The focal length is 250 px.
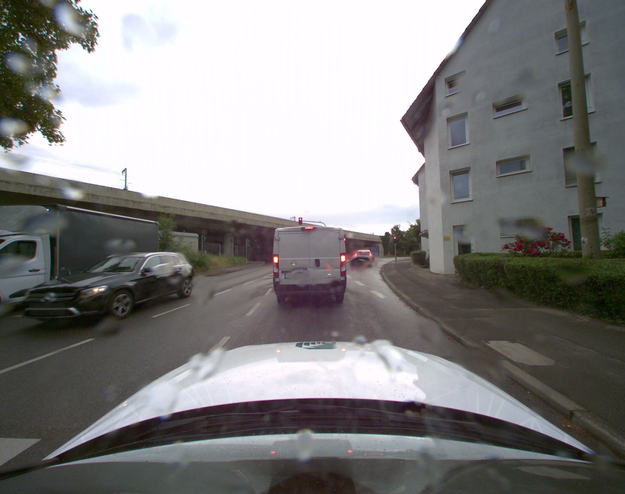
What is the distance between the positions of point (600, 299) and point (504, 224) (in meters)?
7.78

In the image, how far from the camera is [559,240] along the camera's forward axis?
23.0 ft

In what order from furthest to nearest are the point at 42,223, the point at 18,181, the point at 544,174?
the point at 18,181
the point at 544,174
the point at 42,223

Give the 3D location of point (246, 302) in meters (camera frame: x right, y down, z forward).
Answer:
(-2.04, 1.70, 7.64)

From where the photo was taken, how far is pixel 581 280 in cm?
465

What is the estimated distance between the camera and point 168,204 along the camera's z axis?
91.4 feet

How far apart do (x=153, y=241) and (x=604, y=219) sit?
754 inches

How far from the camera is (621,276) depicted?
13.0ft

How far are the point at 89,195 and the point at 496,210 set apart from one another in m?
31.1

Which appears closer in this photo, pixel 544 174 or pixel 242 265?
pixel 544 174

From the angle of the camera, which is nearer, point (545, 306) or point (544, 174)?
point (545, 306)

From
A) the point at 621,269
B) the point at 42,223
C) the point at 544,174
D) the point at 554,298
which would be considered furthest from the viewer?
the point at 544,174

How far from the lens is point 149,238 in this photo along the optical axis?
12157 mm

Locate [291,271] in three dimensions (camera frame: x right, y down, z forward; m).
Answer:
(-0.58, 0.66, 6.75)

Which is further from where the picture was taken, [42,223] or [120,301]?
[42,223]

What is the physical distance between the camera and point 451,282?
9884mm

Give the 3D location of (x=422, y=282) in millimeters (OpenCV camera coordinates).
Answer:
(4591, 1452, 10296)

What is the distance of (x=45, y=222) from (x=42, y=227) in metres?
0.19

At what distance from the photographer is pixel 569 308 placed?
16.9 feet

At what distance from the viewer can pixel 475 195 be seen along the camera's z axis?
11.7m

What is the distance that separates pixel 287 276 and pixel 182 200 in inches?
1071

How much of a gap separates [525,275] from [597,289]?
163cm

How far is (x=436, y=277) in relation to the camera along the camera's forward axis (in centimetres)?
1156
